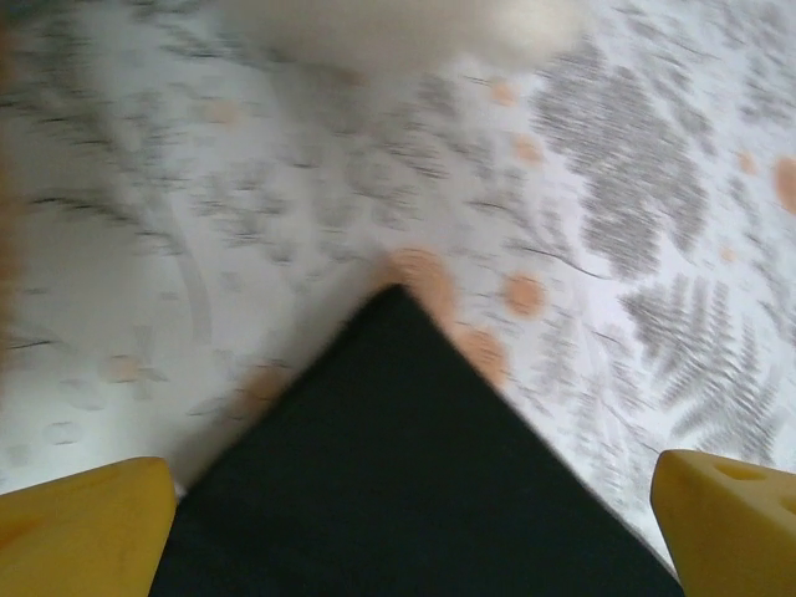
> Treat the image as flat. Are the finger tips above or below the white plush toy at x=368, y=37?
The finger tips appear below the white plush toy at x=368, y=37 in the image.
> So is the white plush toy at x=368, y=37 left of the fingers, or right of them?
Left, that's it.
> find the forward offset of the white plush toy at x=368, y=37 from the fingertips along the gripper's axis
Approximately 5.8 inches.
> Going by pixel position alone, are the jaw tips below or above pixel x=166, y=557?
In the frame, the jaw tips are above pixel x=166, y=557.
